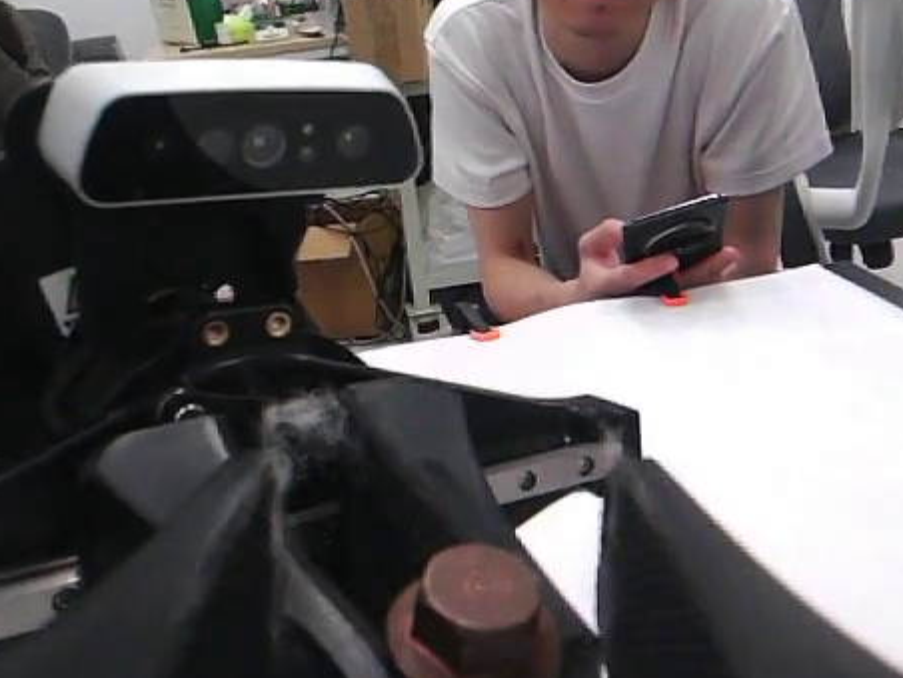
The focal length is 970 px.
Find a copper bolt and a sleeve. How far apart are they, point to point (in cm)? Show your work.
Copper bolt: at (472, 637), depth ≈ 10.6 cm
Sleeve: at (766, 135), depth ≈ 93.4 cm
Gap in the image plane ≈ 34.0 cm
Depth gap = 93.4 - 10.6 = 82.8 cm
Total distance = sqrt(gap in the image plane^2 + depth gap^2) = sqrt(34.0^2 + 82.8^2) = 89.5 cm
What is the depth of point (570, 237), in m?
1.01
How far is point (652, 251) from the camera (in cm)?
68.8
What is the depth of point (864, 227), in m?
1.48
